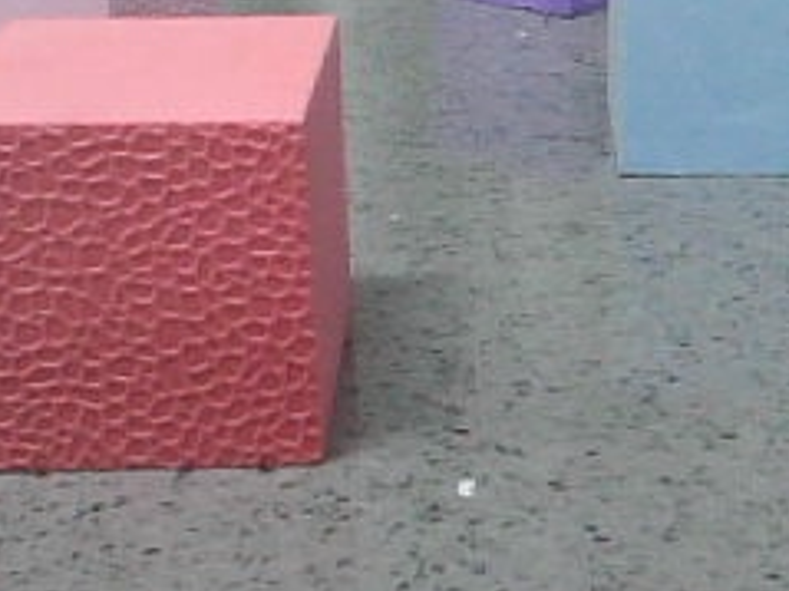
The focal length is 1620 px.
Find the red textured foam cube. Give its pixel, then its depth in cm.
(127, 232), 24.9 cm
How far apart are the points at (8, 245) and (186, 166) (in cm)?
3.0
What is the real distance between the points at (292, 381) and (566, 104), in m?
0.30
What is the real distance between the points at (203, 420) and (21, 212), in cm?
4.3
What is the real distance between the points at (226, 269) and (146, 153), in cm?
2.2
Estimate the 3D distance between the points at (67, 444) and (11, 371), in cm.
1.5
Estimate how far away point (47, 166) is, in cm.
24.5
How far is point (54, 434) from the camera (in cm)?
26.2
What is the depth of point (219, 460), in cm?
26.4
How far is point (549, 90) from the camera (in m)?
0.54
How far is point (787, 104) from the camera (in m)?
0.38
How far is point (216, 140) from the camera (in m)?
0.24
